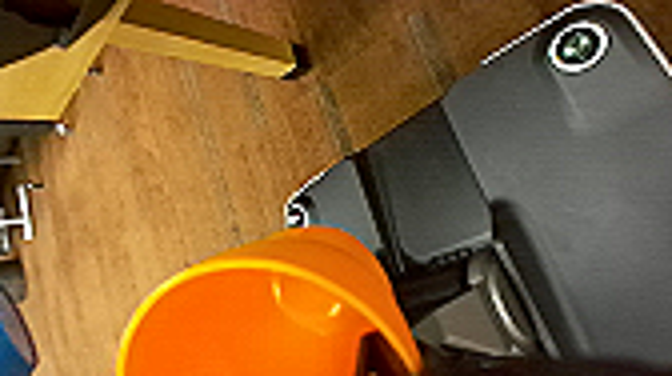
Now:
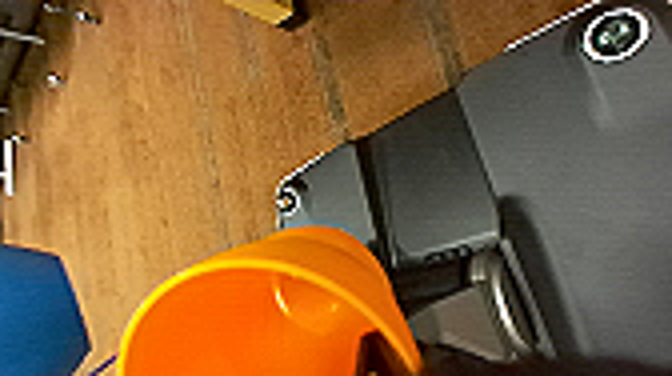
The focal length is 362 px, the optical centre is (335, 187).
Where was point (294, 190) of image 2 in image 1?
[301, 206]
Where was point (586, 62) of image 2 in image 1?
[554, 73]
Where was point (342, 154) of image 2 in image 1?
[342, 169]
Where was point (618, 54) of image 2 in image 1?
[582, 63]
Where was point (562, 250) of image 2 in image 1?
[550, 246]
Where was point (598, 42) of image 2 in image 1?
[563, 53]
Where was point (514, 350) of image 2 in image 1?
[513, 342]
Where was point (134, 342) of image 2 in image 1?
on the gripper
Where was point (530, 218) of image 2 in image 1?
[519, 218]
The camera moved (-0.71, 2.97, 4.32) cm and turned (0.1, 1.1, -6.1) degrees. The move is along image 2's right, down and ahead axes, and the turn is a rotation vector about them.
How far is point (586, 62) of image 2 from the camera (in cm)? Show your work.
Match in image 1: (554, 73)
Lens distortion: small
With the camera's turn undone = (554, 73) rotated by (-0.1, -1.1, 6.1) degrees = (555, 98)
Shift in y = 98 − 62 = 36 px
Pixels from centre = 98 − 187 = -89 px
Depth = (focal length × move down − pixels from centre × move ahead) / shift = (362 × 2.97 − (-89) × 4.32) / 36 = (1075.14 − (-384.48)) / 36 = 1459.62 / 36 = 40.5 cm
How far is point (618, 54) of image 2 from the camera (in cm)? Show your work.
Match in image 1: (582, 63)
Lens distortion: small
With the camera's turn undone = (582, 63) rotated by (-0.1, -1.1, 6.1) degrees = (583, 92)
Shift in y = 92 − 54 = 38 px
Pixels from centre = 92 − 187 = -95 px
Depth = (focal length × move down − pixels from centre × move ahead) / shift = (362 × 2.97 − (-95) × 4.32) / 38 = (1075.14 − (-410.4)) / 38 = 1485.54 / 38 = 39.1 cm
